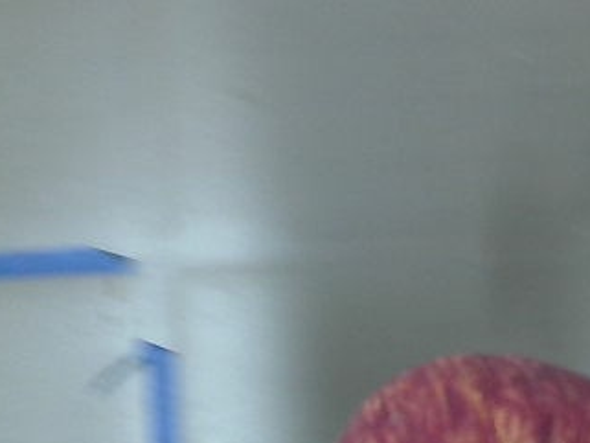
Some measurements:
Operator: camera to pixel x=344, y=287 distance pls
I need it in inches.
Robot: Roughly 11.3 in from the viewpoint.
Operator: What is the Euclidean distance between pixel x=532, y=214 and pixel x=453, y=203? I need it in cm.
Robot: Around 2.6 cm, point to point.
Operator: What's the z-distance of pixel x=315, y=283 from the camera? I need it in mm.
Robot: Pixel x=315, y=283 sits about 288 mm away.
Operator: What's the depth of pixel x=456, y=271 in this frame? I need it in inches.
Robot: 11.0 in.
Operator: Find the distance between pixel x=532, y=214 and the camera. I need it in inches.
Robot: It's roughly 10.7 in from the lens.
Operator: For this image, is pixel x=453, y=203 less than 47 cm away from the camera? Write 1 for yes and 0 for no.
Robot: 1
